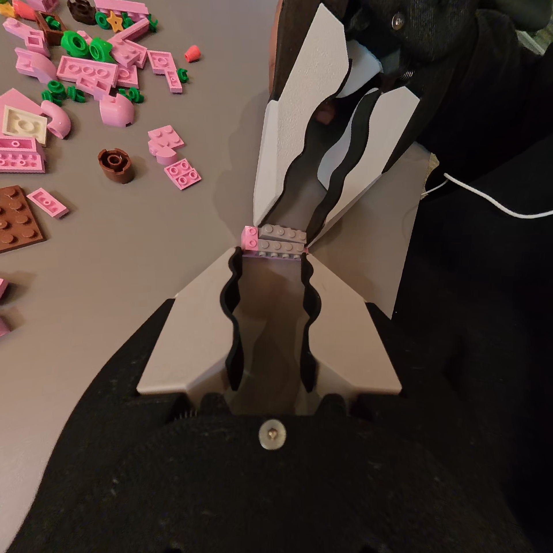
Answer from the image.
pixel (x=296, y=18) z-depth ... 10 centimeters
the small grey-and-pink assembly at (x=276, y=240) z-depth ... 15 centimeters
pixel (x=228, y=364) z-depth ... 7 centimeters
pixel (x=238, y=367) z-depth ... 7 centimeters
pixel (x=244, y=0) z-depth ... 22 centimeters
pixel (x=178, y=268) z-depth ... 14 centimeters
